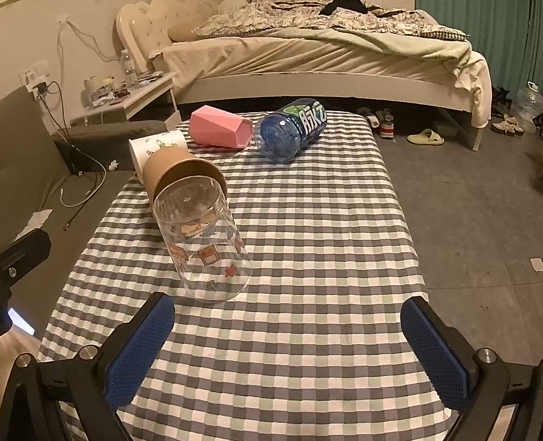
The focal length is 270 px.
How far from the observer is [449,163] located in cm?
123.9

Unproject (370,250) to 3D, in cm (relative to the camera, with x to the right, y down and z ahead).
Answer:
(10.1, 3.1, 26.4)

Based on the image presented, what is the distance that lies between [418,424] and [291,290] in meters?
0.16

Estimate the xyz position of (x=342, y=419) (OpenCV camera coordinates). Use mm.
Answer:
(49, 146, 154)

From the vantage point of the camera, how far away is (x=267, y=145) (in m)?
0.39

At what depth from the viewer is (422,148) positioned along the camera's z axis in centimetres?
135.1

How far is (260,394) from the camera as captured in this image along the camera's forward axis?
17.5 centimetres

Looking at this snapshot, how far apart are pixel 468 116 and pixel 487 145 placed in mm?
301

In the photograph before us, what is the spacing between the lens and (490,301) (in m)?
0.67

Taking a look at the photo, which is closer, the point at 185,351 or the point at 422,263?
the point at 185,351

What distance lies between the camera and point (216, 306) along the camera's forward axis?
0.24 m

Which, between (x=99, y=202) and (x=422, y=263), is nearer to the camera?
(x=99, y=202)

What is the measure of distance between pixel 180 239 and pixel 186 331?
8.7cm

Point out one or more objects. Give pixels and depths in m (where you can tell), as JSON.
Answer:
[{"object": "checked table", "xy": [311, 230], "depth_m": 0.293}, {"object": "clear glass cup", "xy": [204, 239]}]

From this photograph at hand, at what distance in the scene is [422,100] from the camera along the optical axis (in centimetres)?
121.1

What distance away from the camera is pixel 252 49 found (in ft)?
4.03

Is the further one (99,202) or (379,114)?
(379,114)

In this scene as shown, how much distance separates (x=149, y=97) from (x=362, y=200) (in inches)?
47.66
